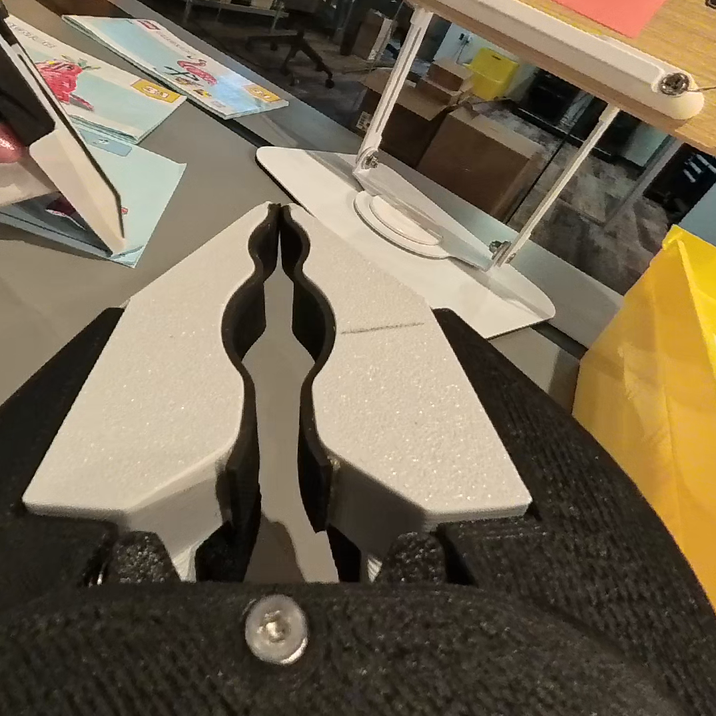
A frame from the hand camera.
Operator: Which has more distance from the camera: the point at x=625, y=34 or the yellow bin located at x=666, y=413?
[a] the point at x=625, y=34
[b] the yellow bin located at x=666, y=413
Robot: a
Operator: Judging from the image, how far is the point at x=693, y=401 from the yellow bin located at x=666, y=413 in cm?
Robot: 1.7 cm
Operator: What depth would a depth sensor at the camera report for the point at x=693, y=401?
[a] 2.4 cm
[b] 9.6 cm
[c] 19.2 cm
[d] 4.8 cm
Robot: c
Operator: So how far away from us is the point at x=303, y=229 in this picture?
[a] 11.6 cm
[b] 6.7 cm
Robot: a
Operator: Distance of the point at x=99, y=453 from the lens?
[a] 10.0 cm
[b] 5.0 cm
[c] 7.0 cm
Robot: c
